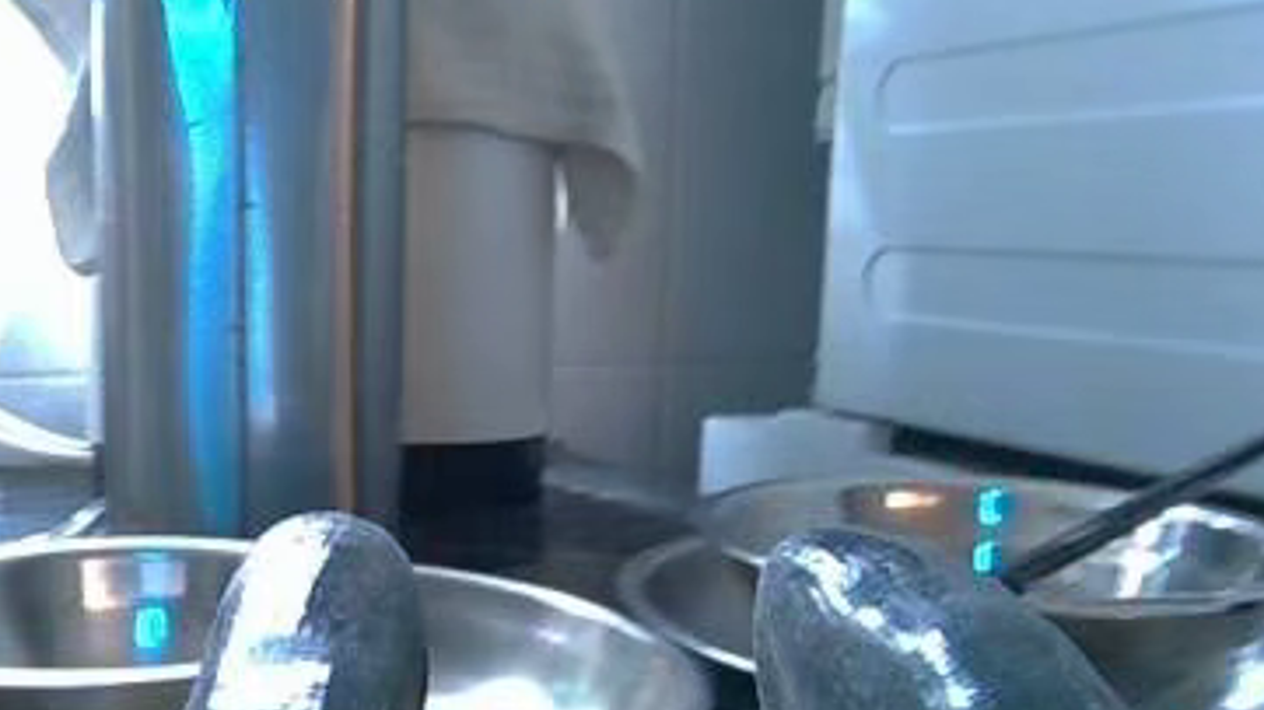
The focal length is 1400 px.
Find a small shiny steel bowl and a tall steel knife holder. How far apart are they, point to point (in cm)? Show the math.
Small shiny steel bowl: at (1167, 655), depth ≈ 31.1 cm
Tall steel knife holder: at (243, 8), depth ≈ 47.5 cm
Difference across the image ≈ 30.6 cm
Depth difference = 47.5 - 31.1 = 16.4 cm
Distance = √(difference across the image² + depth difference²) = √(30.6² + 16.4²) = 34.7 cm
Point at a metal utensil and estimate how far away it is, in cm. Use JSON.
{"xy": [1038, 568], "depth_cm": 37.1}
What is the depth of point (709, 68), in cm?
83.7
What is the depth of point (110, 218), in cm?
50.0
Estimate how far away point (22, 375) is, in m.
0.664
